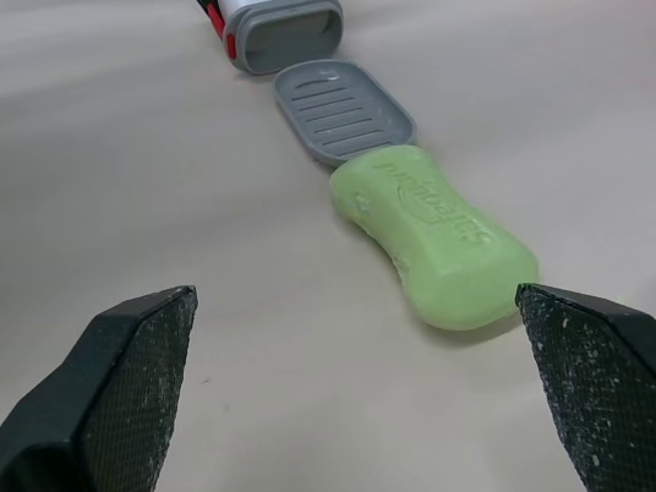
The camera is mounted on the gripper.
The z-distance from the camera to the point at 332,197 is 0.207 meters.
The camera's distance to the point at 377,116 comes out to 0.260 meters.
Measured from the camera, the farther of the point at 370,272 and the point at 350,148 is the point at 350,148.
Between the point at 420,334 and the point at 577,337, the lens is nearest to the point at 577,337.
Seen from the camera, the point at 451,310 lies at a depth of 0.158 meters.
